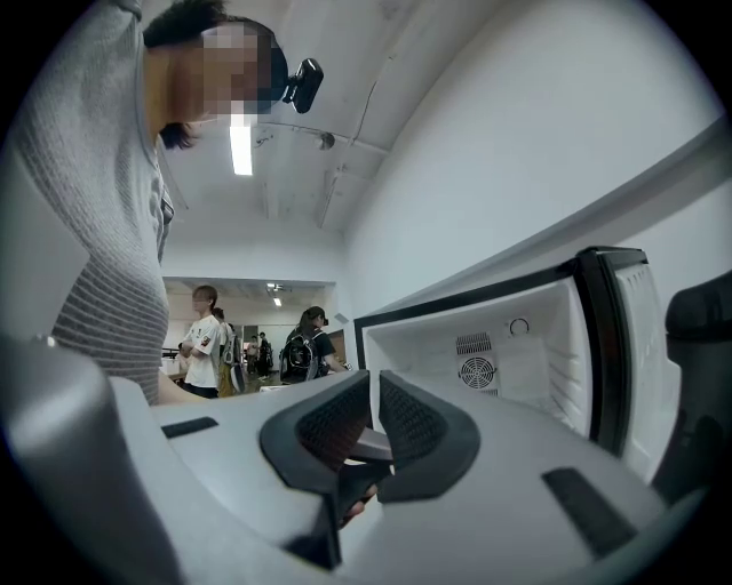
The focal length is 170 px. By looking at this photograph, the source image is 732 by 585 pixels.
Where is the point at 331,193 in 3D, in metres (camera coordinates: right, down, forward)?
(-0.541, -1.394, 2.283)

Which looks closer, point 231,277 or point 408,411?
point 408,411

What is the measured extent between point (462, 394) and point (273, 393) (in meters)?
0.092

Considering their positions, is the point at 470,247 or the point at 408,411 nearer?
the point at 408,411

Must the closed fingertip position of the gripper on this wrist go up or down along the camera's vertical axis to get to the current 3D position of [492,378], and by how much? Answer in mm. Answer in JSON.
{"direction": "down", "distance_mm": 174}

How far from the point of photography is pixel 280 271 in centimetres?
254.1

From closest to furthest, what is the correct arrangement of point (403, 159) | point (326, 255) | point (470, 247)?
point (470, 247) < point (403, 159) < point (326, 255)

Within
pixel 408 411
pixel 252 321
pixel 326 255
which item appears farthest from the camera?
pixel 252 321

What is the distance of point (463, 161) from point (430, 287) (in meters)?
0.873

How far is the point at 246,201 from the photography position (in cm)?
234.2

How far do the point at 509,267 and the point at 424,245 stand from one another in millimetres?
623

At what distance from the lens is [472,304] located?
0.244 m

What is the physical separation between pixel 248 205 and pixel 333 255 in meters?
1.744

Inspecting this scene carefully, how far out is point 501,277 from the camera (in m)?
0.790

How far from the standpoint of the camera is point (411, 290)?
140.4 cm

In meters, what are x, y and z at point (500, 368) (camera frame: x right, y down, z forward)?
(0.332, 0.199, 0.351)

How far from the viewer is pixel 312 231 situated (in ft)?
9.805

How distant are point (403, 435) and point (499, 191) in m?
1.060

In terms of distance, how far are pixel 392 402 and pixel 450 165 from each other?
135.6 cm

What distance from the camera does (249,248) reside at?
2399mm

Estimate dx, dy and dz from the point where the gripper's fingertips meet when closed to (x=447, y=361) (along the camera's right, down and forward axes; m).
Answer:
(0.227, 0.147, 0.329)

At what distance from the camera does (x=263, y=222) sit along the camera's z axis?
2.611 m

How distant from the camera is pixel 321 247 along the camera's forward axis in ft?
9.766

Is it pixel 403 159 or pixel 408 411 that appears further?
pixel 403 159

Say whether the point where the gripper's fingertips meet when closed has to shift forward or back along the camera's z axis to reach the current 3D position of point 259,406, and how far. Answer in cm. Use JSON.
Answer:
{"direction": "back", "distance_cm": 4.8}

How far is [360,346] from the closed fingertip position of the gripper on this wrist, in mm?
262

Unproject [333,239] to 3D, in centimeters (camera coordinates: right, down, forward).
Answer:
(-65.7, -94.6, 312.6)
